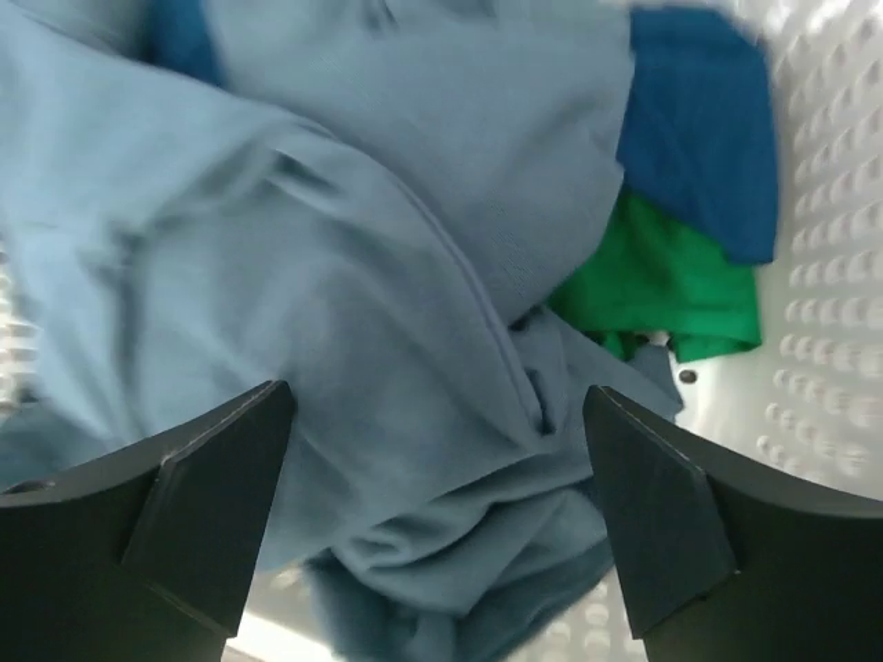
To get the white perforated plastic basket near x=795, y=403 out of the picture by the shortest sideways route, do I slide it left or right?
Right.
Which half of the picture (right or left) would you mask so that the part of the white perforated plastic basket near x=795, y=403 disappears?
Right.
